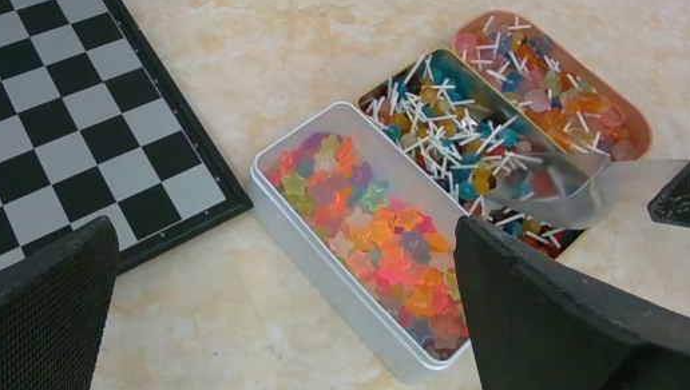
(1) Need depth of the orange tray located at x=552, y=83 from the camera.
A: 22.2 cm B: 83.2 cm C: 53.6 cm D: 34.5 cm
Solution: C
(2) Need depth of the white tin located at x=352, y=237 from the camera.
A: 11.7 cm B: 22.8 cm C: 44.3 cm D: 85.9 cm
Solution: C
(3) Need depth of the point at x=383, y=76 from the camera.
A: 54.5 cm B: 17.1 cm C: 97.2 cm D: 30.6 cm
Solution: A
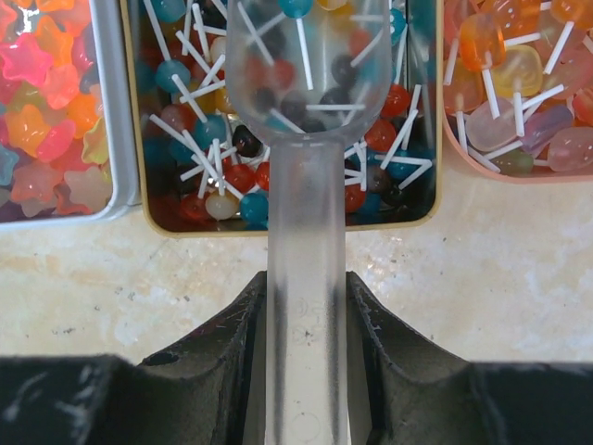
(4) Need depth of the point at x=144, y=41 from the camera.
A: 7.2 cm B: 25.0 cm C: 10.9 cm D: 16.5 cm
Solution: D
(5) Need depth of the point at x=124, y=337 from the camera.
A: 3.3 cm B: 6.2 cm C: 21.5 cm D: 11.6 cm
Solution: C
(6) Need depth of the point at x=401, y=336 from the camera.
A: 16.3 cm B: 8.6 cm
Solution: B
